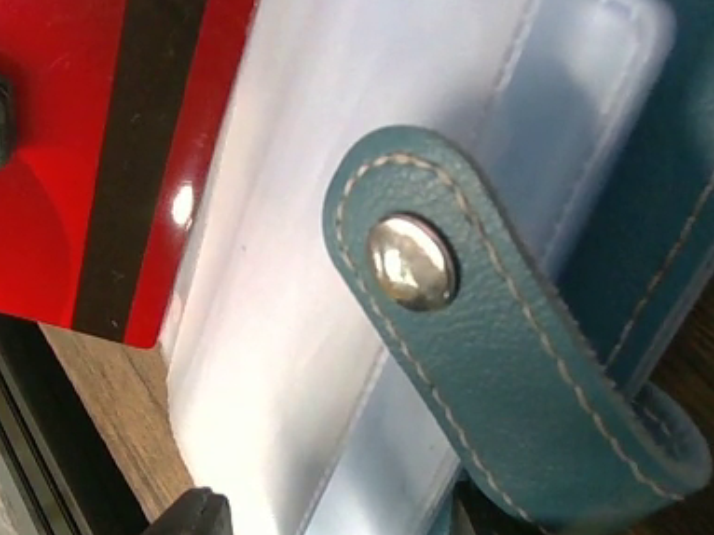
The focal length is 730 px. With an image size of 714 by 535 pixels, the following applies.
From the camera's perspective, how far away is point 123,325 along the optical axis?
13.6 centimetres

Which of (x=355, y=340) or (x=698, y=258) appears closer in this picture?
(x=698, y=258)

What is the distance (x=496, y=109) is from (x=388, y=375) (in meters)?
0.03

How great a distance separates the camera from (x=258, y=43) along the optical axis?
100 millimetres

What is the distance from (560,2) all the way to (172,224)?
0.263 ft

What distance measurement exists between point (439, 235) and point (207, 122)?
0.06m

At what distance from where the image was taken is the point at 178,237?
0.409ft

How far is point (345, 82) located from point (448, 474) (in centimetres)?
4.6

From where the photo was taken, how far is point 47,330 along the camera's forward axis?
0.718 feet

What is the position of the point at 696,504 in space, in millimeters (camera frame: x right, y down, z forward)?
(36, 25, 77)

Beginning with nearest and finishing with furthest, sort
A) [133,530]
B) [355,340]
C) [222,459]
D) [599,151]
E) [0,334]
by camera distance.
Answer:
[599,151], [355,340], [222,459], [133,530], [0,334]

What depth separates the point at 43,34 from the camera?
105 mm

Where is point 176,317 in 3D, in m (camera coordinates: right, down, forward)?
(-0.032, 0.009, 0.129)

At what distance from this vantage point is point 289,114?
0.09 m

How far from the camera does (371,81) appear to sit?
0.08 metres

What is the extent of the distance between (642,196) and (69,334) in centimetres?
17.9

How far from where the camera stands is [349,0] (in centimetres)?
8.1

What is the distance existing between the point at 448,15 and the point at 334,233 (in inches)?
0.93

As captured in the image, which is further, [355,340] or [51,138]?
[51,138]

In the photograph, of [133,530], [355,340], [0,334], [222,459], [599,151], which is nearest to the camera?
[599,151]

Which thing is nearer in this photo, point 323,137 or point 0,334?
point 323,137

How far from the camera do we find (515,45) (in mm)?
65

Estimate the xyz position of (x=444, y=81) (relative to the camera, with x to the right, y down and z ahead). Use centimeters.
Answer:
(0.8, -1.8, 7.1)
